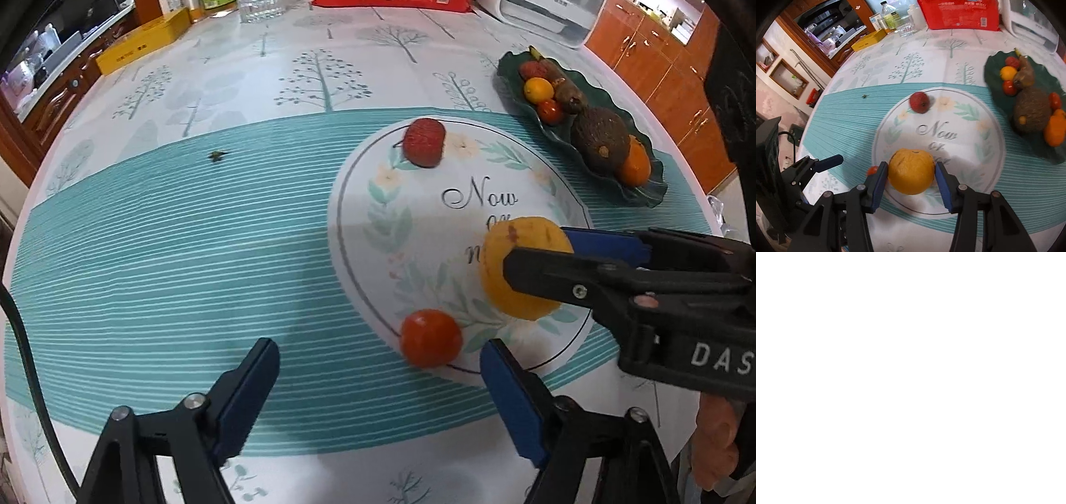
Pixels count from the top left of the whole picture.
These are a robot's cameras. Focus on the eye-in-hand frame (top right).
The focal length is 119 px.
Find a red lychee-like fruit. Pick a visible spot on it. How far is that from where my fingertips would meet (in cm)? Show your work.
Where the fingertips would meet: at (912, 166), depth: about 12.9 cm
Red lychee-like fruit: at (920, 102), depth: about 16.7 cm
Ahead = object depth - fingertip depth = 16.7 - 12.9 = 3.8 cm
Right of the fingertips: about 1.1 cm
Down from the fingertips: about -8.1 cm
Distance = sqrt(ahead^2 + right^2 + down^2) = sqrt(3.8^2 + 1.1^2 + (-8.1)^2) = 9.0 cm
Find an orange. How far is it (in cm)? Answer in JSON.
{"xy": [912, 171], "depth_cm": 10.9}
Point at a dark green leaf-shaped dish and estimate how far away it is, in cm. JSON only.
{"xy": [994, 71], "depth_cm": 14.8}
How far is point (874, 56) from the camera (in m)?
0.355
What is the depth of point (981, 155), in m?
0.132
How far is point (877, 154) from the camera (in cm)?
18.5
